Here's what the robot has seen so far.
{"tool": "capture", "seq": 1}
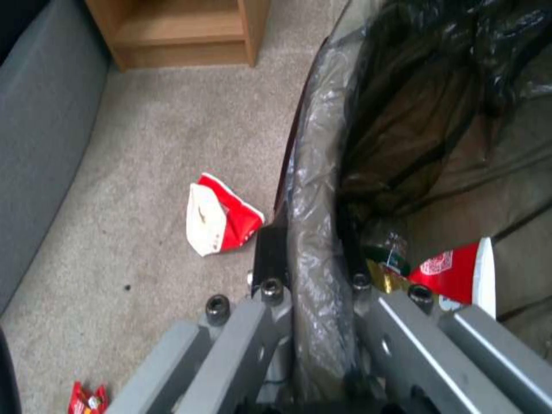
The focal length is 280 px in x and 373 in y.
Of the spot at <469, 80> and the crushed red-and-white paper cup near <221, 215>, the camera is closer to the spot at <469, 80>.
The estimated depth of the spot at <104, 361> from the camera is 440 millimeters.
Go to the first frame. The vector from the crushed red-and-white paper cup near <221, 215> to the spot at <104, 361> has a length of 252 millimeters.
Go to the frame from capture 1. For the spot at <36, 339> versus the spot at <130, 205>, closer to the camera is the spot at <36, 339>.
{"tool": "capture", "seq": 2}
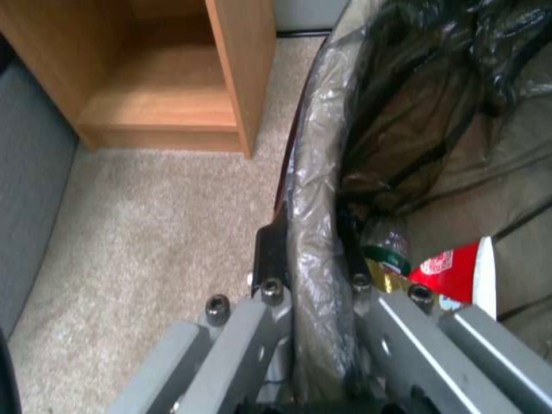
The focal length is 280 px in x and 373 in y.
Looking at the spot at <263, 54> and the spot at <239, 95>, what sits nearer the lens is the spot at <239, 95>.
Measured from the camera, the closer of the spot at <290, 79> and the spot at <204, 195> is the spot at <204, 195>.
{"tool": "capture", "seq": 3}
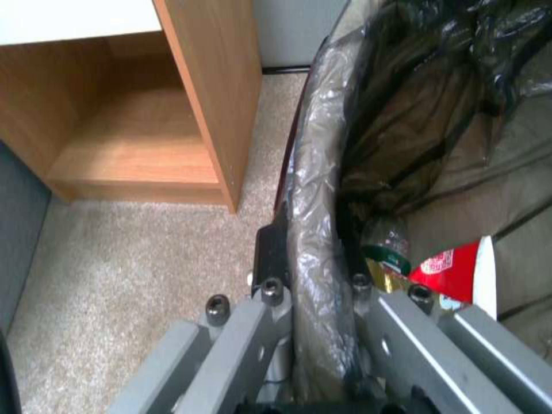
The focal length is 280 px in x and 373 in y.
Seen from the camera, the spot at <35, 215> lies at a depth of 567 millimeters.
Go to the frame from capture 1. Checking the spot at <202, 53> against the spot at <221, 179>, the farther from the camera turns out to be the spot at <202, 53>.
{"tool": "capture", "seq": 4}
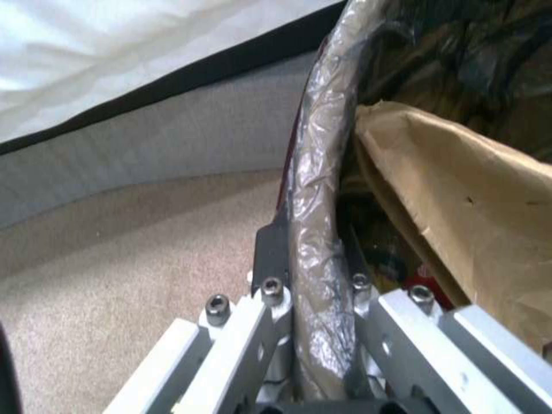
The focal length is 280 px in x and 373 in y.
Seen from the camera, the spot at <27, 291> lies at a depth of 521 millimeters.
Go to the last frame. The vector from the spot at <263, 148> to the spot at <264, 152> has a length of 9 millimeters.
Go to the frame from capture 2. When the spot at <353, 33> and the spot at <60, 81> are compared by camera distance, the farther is the spot at <60, 81>.
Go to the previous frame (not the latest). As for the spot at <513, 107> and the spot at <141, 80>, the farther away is the spot at <141, 80>.
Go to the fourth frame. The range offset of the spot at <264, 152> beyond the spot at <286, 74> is 105 millimeters.
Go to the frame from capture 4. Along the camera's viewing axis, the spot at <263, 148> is 516 millimeters out.
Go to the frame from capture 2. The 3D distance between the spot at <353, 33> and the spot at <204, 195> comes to 488 millimeters.
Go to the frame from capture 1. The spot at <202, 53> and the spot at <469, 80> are 701 millimeters apart.
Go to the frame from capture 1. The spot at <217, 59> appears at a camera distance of 762 millimeters.
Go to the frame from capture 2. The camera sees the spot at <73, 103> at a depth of 606 millimeters.
